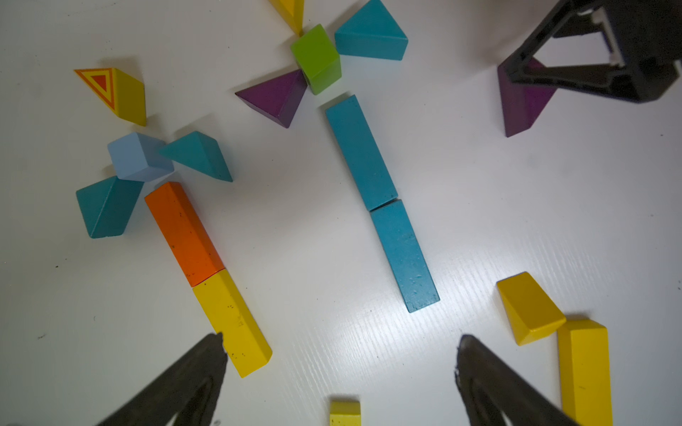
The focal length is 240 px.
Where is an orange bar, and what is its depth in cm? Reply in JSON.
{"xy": [173, 213], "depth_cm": 21.6}
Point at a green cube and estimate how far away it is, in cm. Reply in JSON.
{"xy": [313, 50], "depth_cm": 18.7}
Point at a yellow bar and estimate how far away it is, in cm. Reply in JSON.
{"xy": [247, 348], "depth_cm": 21.7}
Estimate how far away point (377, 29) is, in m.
0.184
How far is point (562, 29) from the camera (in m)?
0.148
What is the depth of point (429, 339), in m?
0.221
